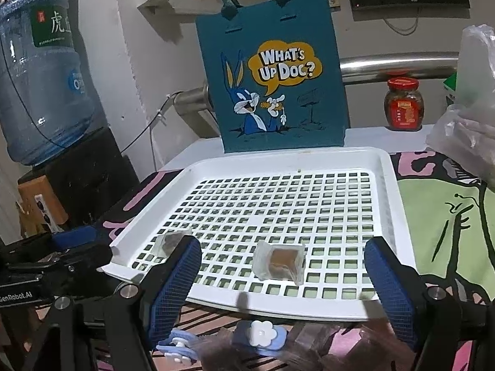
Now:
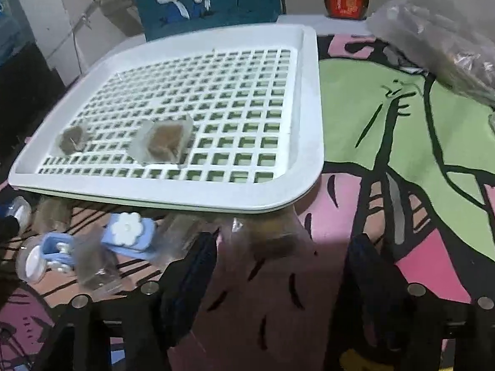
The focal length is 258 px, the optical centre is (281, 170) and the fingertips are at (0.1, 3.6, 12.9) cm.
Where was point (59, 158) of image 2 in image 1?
[158, 257]
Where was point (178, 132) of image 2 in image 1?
[294, 255]
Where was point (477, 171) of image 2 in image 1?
out of view
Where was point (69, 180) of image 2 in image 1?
[194, 288]
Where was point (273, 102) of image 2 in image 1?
[365, 227]
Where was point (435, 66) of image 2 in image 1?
[486, 174]
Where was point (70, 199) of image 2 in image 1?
[191, 303]
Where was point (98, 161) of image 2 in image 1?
[208, 269]
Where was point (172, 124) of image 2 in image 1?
[286, 247]
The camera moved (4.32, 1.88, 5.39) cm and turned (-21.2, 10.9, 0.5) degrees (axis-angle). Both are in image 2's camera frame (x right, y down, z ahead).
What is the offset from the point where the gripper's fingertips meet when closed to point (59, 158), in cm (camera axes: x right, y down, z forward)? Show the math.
Match in image 1: (158, 257)
Lens distortion: too large to triangulate
Depth: about 19.6 cm
Right of the camera: about -23.3 cm
Down from the camera: about -1.2 cm
From the fingertips = (right, down, depth) - fingertips = (-23.3, -1.2, 19.6) - (0.1, 3.6, 12.9) = (-23.4, -4.8, 6.7) cm
Between the fingers? no
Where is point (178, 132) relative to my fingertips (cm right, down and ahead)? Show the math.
Match in image 1: (294, 255)
Lens distortion: too large to triangulate
Depth: about 16.8 cm
Right of the camera: about -7.1 cm
Down from the camera: about -2.6 cm
From the fingertips = (right, down, depth) - fingertips = (-7.1, -2.6, 16.8) - (0.1, 3.6, 12.9) = (-7.2, -6.2, 3.9) cm
Between the fingers? no
